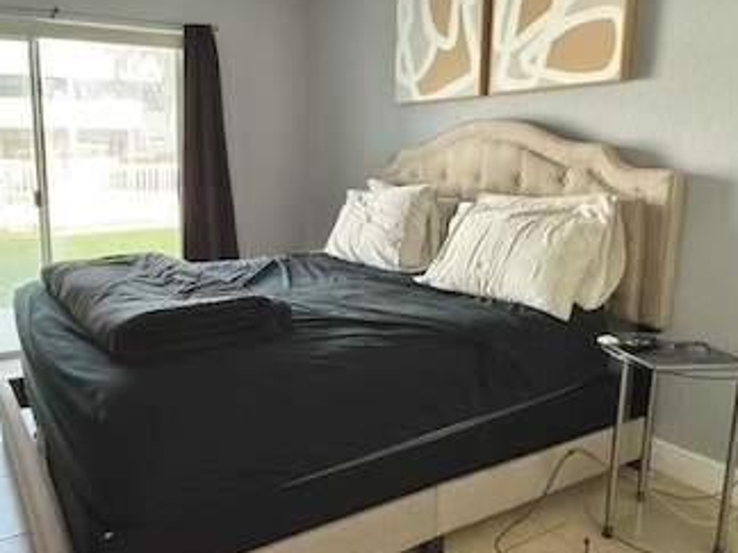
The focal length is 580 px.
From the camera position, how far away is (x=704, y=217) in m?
2.31

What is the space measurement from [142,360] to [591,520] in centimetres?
160

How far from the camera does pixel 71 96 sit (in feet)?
10.2

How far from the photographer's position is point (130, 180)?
11.3ft

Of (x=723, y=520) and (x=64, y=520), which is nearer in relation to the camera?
(x=64, y=520)

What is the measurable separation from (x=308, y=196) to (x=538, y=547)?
2.80 meters

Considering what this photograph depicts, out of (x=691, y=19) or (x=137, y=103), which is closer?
(x=691, y=19)

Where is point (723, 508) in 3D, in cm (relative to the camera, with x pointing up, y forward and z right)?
(-68, 203, 101)

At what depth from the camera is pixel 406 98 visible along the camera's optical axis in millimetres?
3228

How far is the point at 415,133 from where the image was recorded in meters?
3.30

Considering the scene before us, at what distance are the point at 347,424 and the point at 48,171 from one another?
262 cm

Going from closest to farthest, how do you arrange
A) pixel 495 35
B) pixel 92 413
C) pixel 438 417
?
pixel 92 413 → pixel 438 417 → pixel 495 35

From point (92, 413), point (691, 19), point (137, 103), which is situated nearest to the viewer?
point (92, 413)

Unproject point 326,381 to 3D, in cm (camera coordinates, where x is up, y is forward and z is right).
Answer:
(-27, 152, -13)

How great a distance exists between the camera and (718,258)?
2.29 metres

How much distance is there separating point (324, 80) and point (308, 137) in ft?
1.39

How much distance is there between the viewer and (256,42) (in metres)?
3.73

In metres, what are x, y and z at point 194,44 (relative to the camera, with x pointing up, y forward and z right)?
(1.45, 3.39, -1.11)

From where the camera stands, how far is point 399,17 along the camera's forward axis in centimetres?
318

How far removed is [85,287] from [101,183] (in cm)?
189

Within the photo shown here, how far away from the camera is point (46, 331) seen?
1.64 metres

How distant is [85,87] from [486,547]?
10.1ft

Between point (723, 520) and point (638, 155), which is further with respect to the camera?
point (638, 155)
